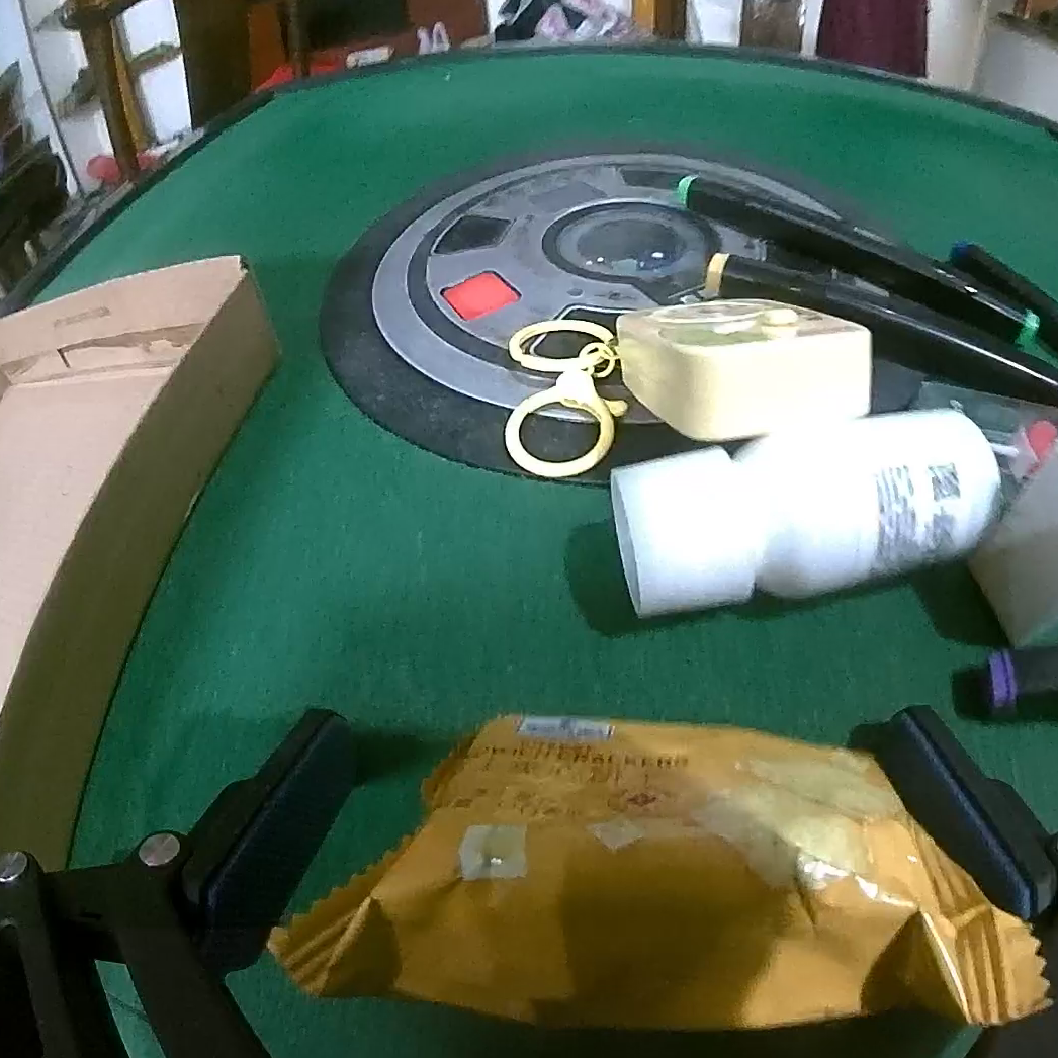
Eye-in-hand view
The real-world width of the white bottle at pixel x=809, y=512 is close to 32mm.
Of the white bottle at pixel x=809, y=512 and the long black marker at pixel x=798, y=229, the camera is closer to the white bottle.
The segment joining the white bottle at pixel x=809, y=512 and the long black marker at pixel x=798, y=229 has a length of 149mm.
